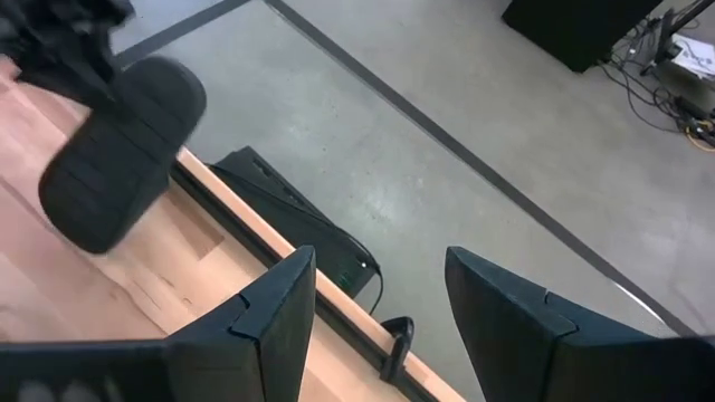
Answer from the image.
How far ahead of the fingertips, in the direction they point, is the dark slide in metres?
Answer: 0.226
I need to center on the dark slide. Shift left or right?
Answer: left
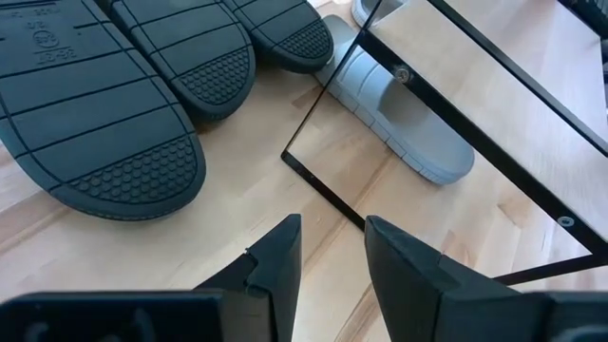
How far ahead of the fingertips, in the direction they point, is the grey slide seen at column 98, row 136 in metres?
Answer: 0.089
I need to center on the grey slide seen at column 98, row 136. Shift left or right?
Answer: left
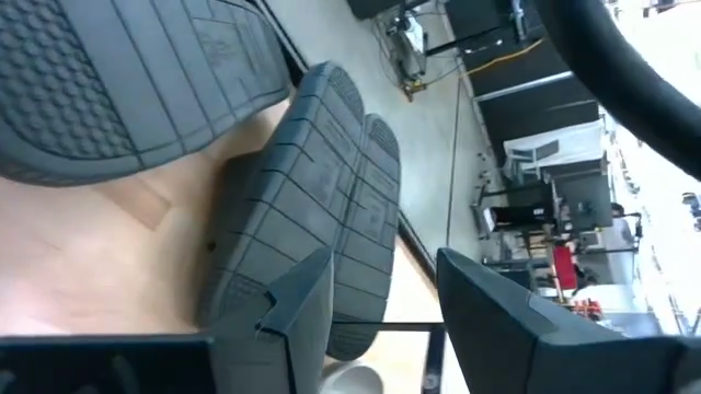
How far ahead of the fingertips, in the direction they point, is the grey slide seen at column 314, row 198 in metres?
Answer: 0.154
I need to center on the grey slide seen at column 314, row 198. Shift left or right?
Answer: left
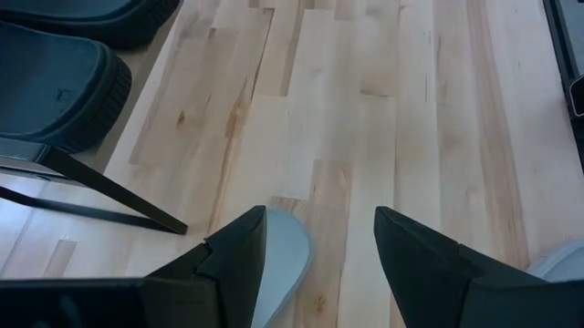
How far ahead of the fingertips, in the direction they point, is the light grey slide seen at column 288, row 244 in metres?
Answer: 0.133
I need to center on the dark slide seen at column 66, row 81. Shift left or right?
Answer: left
